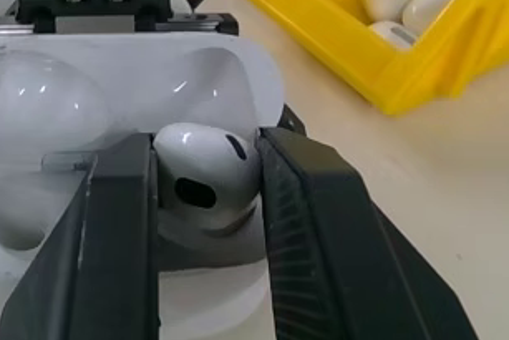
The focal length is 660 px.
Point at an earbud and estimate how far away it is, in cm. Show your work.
Pixel: (208, 166)
Edge pixels: (207, 126), (207, 231)
Apparent size = 231 - 126 = 105 px
Actual size: about 1.6 cm
Distance = focal length * actual size / apparent size = 660 * 1.6 / 105 = 10.1 cm
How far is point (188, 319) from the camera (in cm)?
11.4
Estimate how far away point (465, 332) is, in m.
0.063
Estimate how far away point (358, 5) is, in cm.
43.2
